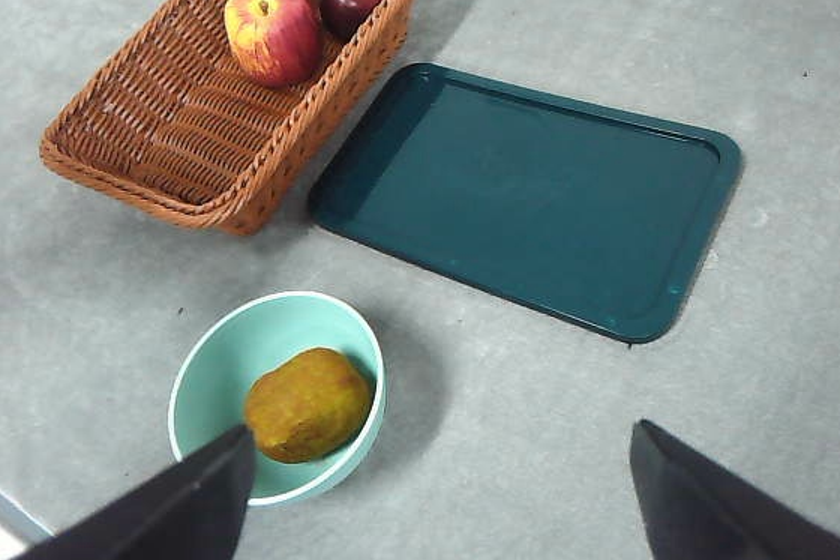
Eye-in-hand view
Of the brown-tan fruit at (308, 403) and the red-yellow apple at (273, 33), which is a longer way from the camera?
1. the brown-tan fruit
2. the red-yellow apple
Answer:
2
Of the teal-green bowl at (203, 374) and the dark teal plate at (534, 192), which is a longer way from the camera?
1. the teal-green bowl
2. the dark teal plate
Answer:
2
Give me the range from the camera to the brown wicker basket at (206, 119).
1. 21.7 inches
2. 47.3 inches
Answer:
1
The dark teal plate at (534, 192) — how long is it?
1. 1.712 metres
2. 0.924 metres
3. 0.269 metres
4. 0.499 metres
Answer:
3
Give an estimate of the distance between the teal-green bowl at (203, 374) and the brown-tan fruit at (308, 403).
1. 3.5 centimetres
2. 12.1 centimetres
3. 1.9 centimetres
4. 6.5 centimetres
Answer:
4
